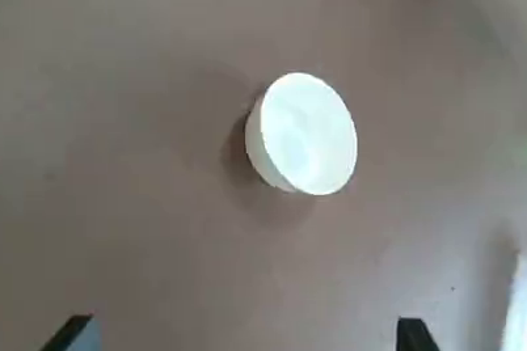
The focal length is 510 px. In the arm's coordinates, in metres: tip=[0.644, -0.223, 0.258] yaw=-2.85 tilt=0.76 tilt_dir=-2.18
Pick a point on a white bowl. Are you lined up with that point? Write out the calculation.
White bowl: at (299, 126)
Where the gripper would land, going straight down: (49, 325)
Gap right in the image: about 0.221 m
Gap up in the image: about 0.200 m
Image right, in the arm's axes = (cos(yaw), sin(yaw)) = (cos(-2.85), sin(-2.85)) = (-0.958, -0.287)
Image up, in the arm's axes = (-sin(yaw), cos(yaw)) = (0.287, -0.958)
Move = gap right * image right + gap up * image up = 0.221 * (-0.958, -0.287) + 0.200 * (0.287, -0.958) = (-0.154, -0.255) m
New position = tip + move = (0.644, -0.223) + (-0.154, -0.255) = (0.490, -0.478) m
Length of the move = sqrt((-0.154)^2 + (-0.255)^2) = 0.298 m
Lined up (within 0.02 m)? 0.298 >= 0.02, so no
